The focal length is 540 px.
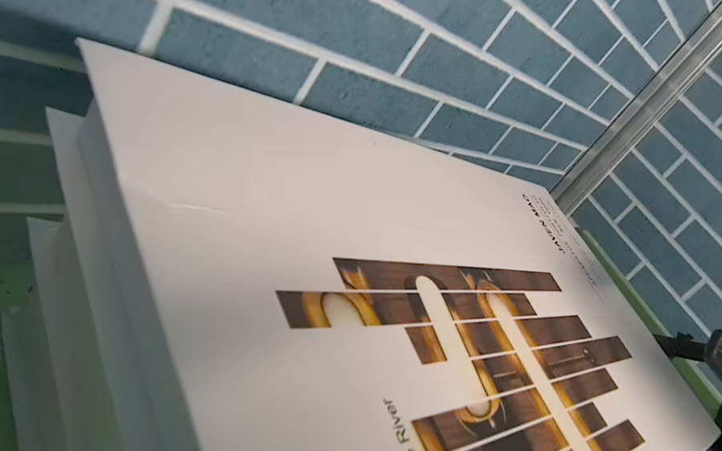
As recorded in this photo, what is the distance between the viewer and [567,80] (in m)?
0.51

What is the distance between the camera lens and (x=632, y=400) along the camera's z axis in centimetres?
22.3

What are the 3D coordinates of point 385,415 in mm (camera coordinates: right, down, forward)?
(8, 46, 141)

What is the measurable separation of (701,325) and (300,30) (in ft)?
1.94

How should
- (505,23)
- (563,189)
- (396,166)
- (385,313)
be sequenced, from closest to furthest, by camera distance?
(385,313), (396,166), (505,23), (563,189)

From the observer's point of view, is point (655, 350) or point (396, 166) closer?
point (396, 166)

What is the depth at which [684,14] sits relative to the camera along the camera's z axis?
54.8cm

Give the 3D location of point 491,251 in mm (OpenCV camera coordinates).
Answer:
(60, 12, 236)

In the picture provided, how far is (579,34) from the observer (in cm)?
46.0

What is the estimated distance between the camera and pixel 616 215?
0.69m

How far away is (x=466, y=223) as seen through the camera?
23.9cm

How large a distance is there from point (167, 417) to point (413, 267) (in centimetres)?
9.9

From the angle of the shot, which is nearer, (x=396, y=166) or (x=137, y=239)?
(x=137, y=239)

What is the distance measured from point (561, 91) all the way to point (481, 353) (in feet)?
1.35

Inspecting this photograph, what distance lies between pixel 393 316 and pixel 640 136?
2.036 feet

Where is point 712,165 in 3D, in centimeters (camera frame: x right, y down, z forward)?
(43.7, -6.9, 60.2)

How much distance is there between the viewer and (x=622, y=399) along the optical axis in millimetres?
217

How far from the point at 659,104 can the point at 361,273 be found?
2.016 ft

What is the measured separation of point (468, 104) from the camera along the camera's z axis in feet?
1.46

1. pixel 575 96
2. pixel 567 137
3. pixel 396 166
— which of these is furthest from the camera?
pixel 567 137

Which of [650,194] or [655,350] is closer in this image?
[655,350]

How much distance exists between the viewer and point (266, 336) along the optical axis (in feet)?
0.45

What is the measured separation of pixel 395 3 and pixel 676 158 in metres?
0.49
